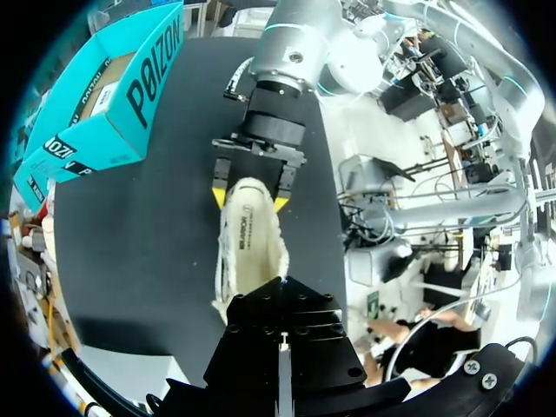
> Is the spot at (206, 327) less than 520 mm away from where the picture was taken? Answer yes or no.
Yes.
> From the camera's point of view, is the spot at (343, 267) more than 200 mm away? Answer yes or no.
Yes.
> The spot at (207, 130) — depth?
Around 298 mm.
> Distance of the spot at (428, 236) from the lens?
Around 1711 mm.
